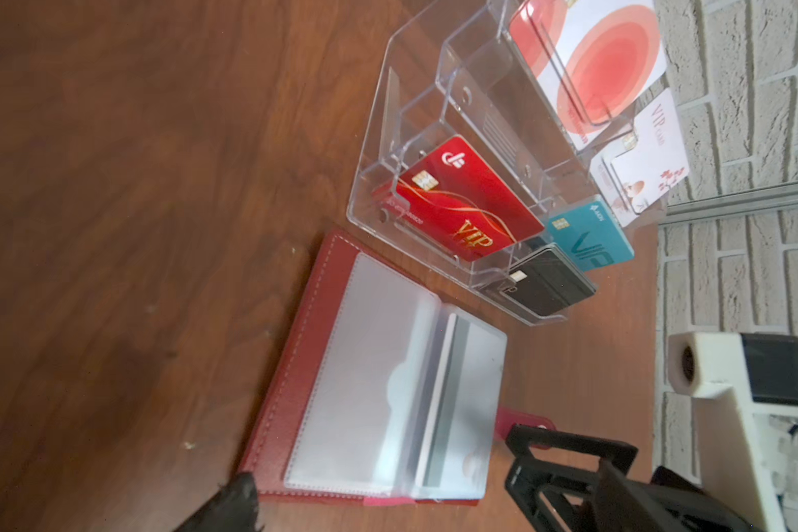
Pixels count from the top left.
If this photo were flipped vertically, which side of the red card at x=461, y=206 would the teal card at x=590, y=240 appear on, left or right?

right

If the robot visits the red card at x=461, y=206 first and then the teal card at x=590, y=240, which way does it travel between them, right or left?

right

